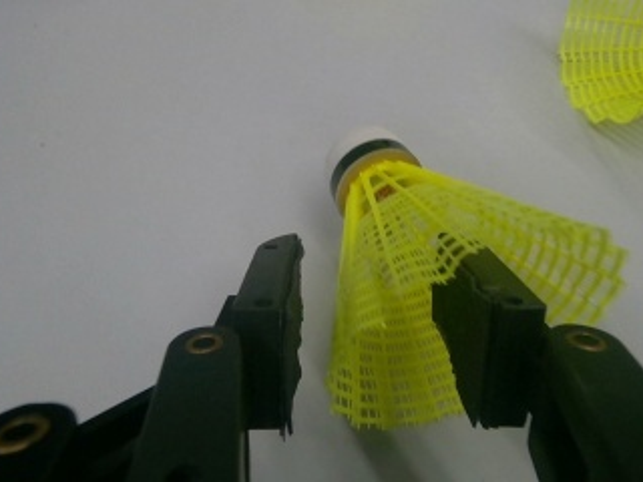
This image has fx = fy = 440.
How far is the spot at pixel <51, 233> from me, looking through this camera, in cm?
The range from the camera to the spot at pixel <51, 233> is 14.7 cm.
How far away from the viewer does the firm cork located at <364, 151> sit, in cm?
From the viewpoint of this photo, the firm cork located at <364, 151> is 9.8 cm away.
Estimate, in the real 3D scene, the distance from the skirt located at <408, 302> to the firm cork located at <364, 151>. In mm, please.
The segment joining the skirt located at <408, 302> and the firm cork located at <364, 151> has a length of 35 mm.
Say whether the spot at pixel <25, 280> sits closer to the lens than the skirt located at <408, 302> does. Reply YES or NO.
NO
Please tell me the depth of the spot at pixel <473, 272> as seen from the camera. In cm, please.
Seen from the camera, the spot at pixel <473, 272> lies at a depth of 7.7 cm.
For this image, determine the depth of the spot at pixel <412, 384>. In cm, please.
The range from the camera to the spot at pixel <412, 384> is 9.4 cm.
